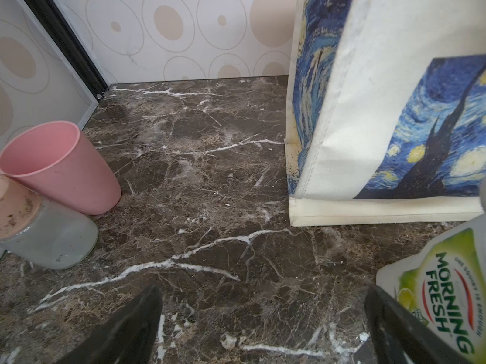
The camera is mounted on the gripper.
If the left and right halves of the photo were swapped, would the part of the bag at (x=422, y=82) end up in the left half? Yes.
Suppose the pink cup was the goal and the gripper had been traveling to the right as the camera sees it. Has it overshot or stopped short? Overshot.
Suppose the pink cup and a cup placed at the exact middle of the image trade positions. Which way does the cup travel, left or right? Left.
